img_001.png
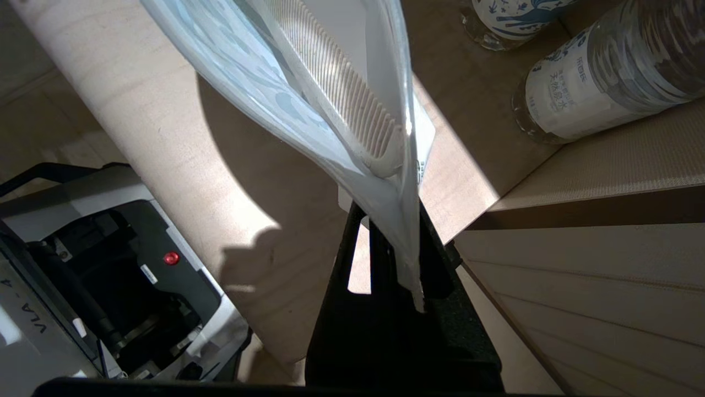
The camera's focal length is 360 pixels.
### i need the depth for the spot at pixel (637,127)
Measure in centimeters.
Estimated at 22.9 centimetres.

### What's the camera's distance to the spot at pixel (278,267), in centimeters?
I'd say 24.1 centimetres.

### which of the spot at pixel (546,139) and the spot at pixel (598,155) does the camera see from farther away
The spot at pixel (546,139) is farther.

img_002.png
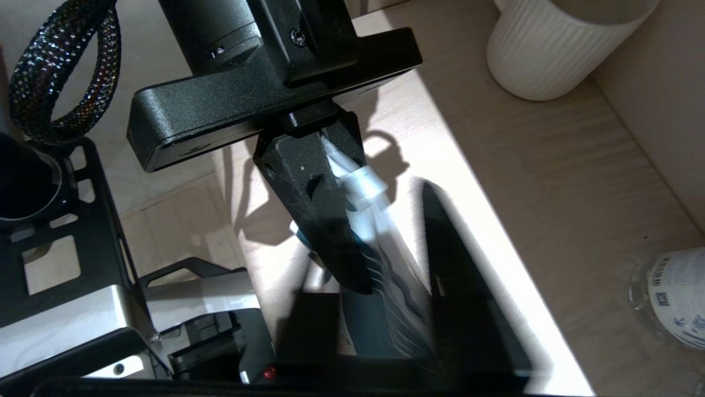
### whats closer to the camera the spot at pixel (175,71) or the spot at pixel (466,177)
It looks like the spot at pixel (466,177) is nearer.

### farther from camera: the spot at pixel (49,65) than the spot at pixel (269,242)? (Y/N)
N

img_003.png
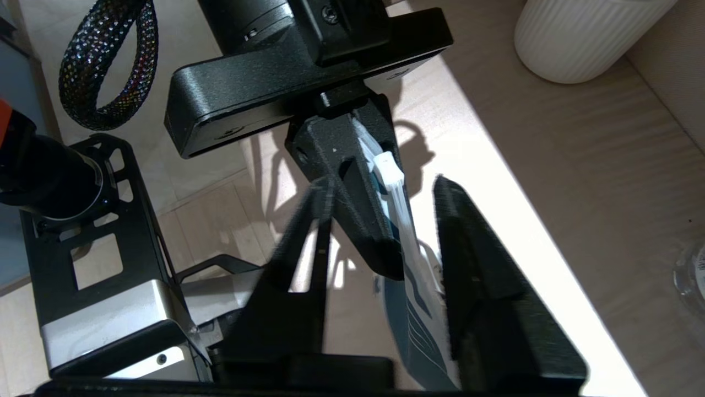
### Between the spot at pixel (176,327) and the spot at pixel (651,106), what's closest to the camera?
The spot at pixel (651,106) is in front.

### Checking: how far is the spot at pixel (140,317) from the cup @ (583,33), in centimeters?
It's about 52.2 centimetres.

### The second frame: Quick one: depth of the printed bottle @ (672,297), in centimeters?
23.4 centimetres from the camera.

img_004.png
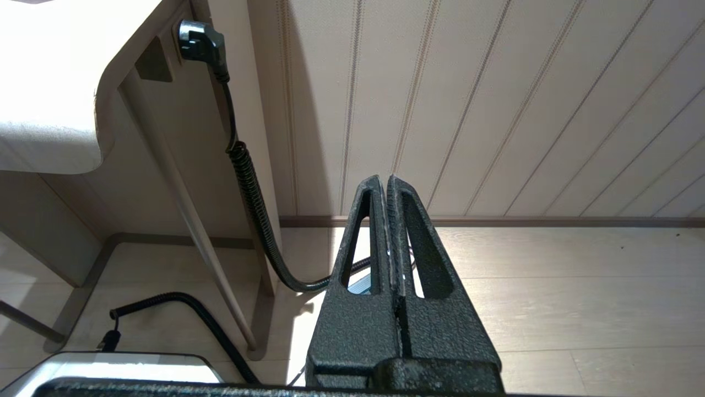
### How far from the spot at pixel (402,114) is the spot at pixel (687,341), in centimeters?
Approximately 106.1 centimetres.

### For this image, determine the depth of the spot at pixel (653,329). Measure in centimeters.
Maybe 102.4 centimetres.

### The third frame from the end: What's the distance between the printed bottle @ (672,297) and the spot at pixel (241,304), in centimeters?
Roughly 72.7 centimetres in a straight line.

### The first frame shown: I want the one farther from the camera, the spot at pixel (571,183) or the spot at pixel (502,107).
The more distant is the spot at pixel (502,107).

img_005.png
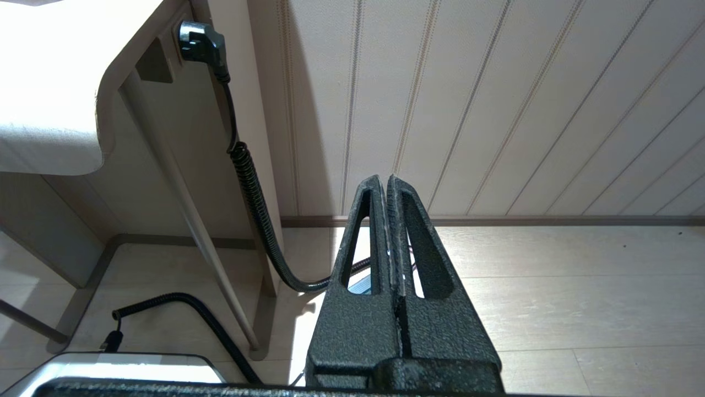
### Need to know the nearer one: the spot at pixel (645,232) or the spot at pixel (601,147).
It looks like the spot at pixel (601,147) is nearer.

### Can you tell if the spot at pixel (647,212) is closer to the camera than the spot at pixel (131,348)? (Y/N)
N

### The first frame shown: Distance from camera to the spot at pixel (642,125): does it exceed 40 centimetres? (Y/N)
N

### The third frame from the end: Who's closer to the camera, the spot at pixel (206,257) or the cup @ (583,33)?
Going with the cup @ (583,33).

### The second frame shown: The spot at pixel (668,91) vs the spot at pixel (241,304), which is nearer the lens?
The closer one is the spot at pixel (668,91).

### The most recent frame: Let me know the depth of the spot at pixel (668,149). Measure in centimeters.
Looks like 95.4 centimetres.

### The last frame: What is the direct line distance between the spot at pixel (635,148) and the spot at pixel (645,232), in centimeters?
About 44.8 centimetres.

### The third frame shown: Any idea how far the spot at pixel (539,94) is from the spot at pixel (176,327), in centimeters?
47.0 centimetres

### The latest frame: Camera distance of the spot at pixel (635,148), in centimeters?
The spot at pixel (635,148) sits about 94.4 centimetres away.

